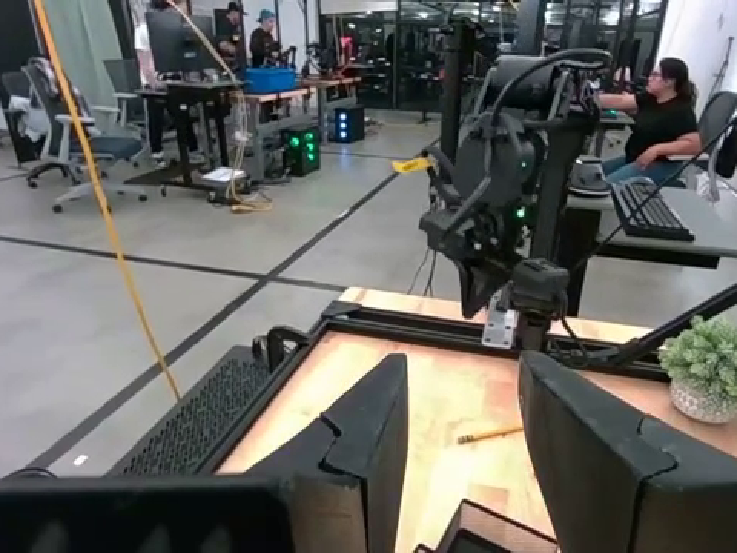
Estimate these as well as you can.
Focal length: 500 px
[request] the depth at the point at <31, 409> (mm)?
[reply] approx. 2023 mm
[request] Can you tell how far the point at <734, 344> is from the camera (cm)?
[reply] approx. 61.4 cm
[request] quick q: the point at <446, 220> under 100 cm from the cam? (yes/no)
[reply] yes
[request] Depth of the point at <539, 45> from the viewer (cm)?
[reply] approx. 127.2 cm
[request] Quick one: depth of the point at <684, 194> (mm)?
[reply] approx. 1453 mm
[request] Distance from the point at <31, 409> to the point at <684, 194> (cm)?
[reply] approx. 246.3 cm
